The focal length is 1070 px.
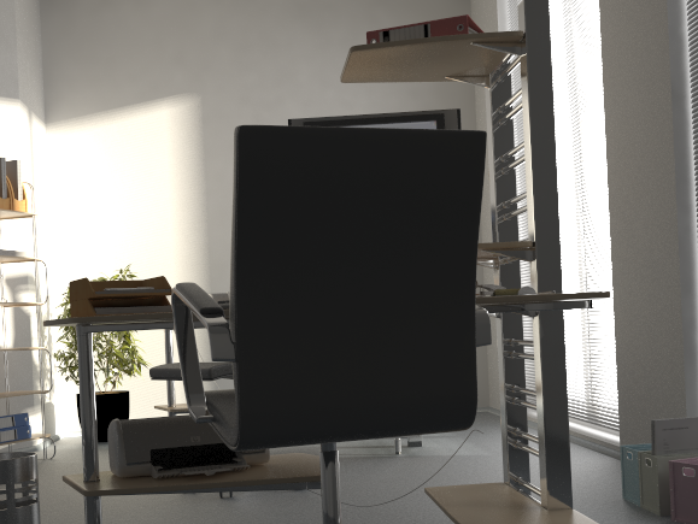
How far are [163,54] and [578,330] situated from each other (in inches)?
143

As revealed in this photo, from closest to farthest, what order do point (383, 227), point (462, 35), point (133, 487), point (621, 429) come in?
point (383, 227)
point (133, 487)
point (462, 35)
point (621, 429)

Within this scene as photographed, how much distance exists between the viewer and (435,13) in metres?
7.77

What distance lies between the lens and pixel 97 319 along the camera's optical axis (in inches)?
105

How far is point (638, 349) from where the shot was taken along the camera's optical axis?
4573mm

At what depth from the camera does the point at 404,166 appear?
6.62 feet

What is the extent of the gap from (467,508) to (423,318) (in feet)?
3.62

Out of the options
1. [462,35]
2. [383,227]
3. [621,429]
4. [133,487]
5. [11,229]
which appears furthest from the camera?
[11,229]

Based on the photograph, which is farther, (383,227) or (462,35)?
(462,35)

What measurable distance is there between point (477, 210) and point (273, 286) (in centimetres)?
43

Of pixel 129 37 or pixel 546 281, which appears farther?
pixel 129 37

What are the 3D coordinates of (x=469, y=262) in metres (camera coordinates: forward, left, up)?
(2.11, -0.24, 0.00)

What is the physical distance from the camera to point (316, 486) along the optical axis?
286 cm

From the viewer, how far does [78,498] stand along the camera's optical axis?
4.53 meters

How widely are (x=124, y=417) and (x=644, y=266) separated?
3734 mm

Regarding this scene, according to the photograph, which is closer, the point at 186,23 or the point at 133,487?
the point at 133,487

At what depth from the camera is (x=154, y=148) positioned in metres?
7.54

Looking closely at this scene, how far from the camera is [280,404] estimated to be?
2.00 metres

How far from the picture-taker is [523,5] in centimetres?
300

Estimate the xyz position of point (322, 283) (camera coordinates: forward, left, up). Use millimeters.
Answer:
(2019, 49, -41)

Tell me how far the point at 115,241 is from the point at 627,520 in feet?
16.1

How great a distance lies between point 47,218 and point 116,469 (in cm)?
468

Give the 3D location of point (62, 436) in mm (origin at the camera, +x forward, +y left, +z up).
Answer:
(7277, 1932, -1182)
